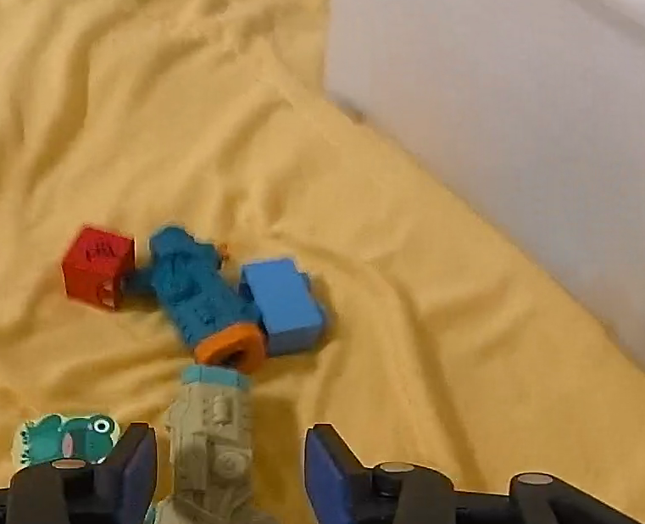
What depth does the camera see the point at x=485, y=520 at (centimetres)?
9.1 centimetres from the camera.

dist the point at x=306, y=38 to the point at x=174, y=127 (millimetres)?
It comes to 123 millimetres.

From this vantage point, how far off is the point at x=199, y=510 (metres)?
Depth: 0.152 metres.

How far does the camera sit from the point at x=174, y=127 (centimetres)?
Depth: 28.7 centimetres.

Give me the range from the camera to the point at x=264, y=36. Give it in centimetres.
It's roughly 35.8 centimetres from the lens.

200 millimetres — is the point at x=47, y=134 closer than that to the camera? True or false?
false

